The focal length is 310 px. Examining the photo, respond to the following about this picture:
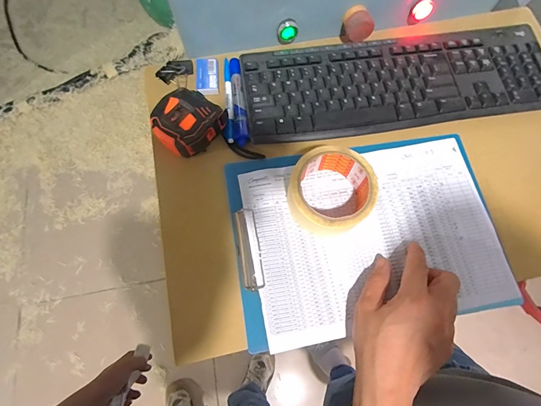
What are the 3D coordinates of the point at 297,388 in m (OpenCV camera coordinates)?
(0.112, 0.772, 1.304)

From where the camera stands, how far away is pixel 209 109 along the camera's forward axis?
0.383m

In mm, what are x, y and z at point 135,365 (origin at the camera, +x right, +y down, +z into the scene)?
(-256, 308, 595)

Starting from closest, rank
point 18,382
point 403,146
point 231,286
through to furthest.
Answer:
point 231,286 → point 403,146 → point 18,382

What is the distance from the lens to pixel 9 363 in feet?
4.364

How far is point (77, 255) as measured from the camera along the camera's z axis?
1.480 meters

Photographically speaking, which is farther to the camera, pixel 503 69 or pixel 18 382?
pixel 18 382

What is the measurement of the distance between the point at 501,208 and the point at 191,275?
398mm

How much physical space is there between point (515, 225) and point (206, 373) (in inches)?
50.05

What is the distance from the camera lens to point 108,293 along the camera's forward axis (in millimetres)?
1424

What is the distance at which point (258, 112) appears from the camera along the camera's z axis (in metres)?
0.410

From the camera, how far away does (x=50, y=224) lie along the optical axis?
60.53 inches

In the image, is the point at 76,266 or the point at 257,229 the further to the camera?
the point at 76,266

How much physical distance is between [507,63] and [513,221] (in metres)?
0.227

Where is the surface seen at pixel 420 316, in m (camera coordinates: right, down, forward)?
(0.138, 0.104, 0.289)

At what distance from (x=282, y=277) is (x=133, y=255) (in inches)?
51.00

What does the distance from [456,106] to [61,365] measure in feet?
5.414

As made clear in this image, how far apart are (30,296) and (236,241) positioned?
154.1 cm

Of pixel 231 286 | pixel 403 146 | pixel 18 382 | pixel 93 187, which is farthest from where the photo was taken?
pixel 93 187

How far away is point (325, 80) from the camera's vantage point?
0.427 metres

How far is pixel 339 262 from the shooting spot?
0.368m

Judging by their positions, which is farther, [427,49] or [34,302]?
[34,302]

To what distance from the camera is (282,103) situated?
0.413 metres
